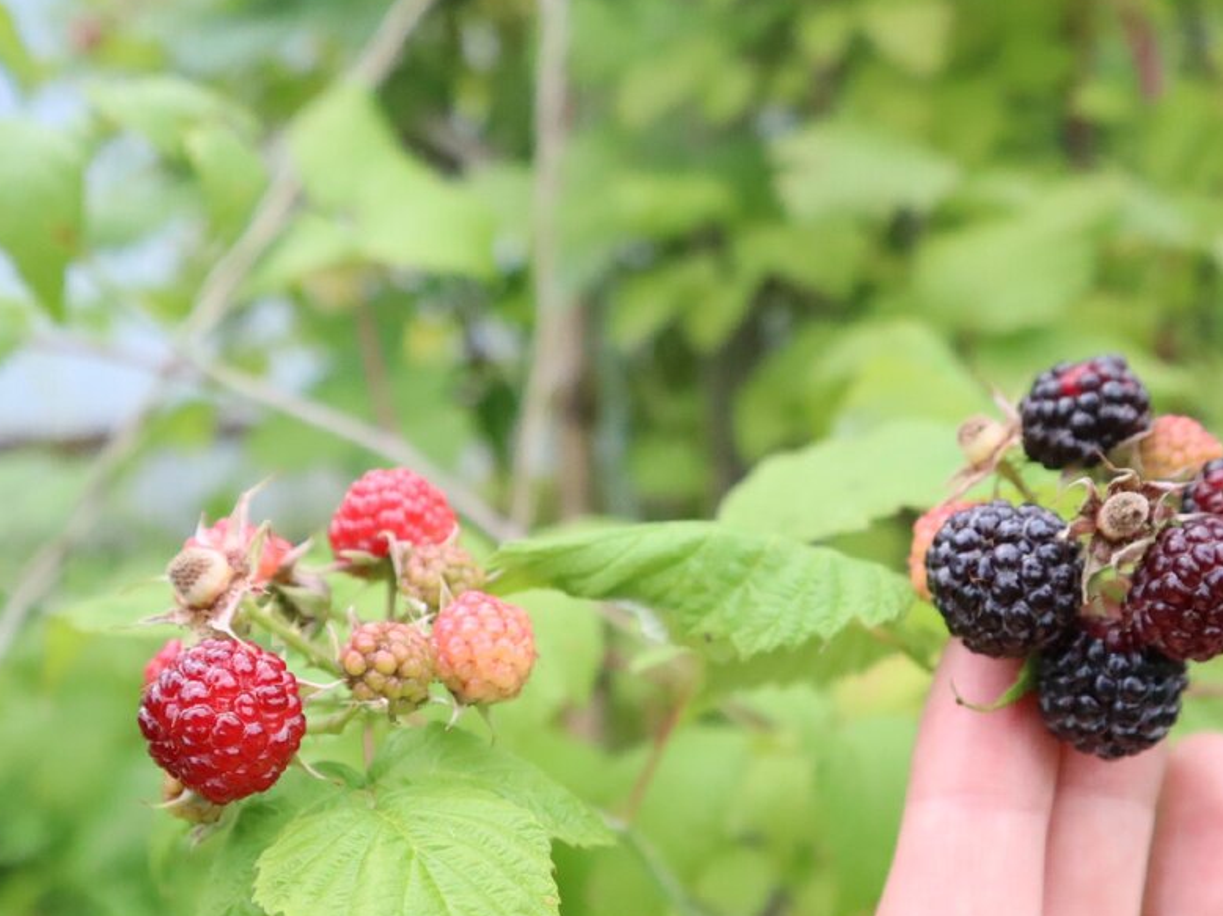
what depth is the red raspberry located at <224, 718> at 17.8 cm
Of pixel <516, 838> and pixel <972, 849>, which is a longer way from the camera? pixel <972, 849>
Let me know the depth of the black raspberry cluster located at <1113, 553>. 20.5 cm
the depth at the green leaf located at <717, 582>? 20.5 cm
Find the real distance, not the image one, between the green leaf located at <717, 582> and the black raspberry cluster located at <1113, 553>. 4.9 cm
